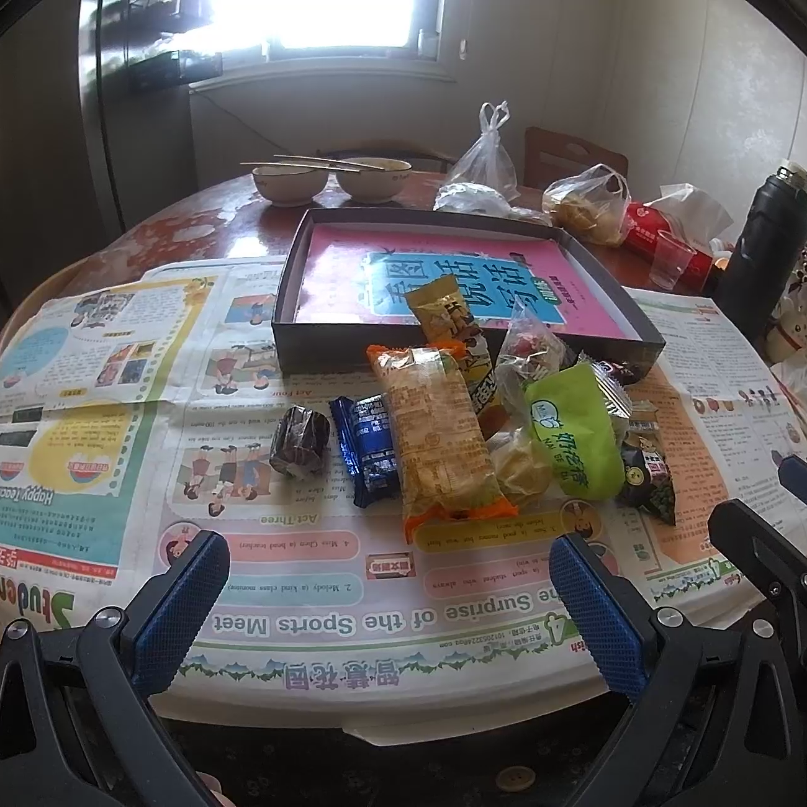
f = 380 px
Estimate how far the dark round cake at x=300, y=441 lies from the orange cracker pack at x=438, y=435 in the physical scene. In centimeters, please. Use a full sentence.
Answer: Taking depth into account, the orange cracker pack at x=438, y=435 and the dark round cake at x=300, y=441 are 6.9 cm apart.
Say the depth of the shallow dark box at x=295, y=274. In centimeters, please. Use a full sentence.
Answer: From the lens, the shallow dark box at x=295, y=274 is about 29.7 cm away.
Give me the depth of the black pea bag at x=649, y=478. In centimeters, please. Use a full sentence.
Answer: Along the camera's viewing axis, the black pea bag at x=649, y=478 is 17.9 cm out.
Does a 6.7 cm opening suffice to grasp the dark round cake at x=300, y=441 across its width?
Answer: Yes
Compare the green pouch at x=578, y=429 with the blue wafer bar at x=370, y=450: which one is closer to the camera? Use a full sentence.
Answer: Of the green pouch at x=578, y=429 and the blue wafer bar at x=370, y=450, the one in front from the camera's view is the green pouch.
